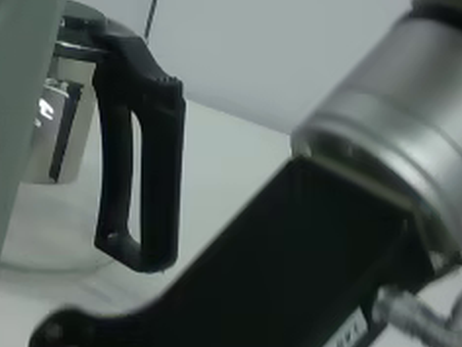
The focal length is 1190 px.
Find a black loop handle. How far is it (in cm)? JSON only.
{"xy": [130, 83], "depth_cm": 54.0}
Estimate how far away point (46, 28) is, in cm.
35.3
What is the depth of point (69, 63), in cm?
54.5
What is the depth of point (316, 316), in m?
0.287
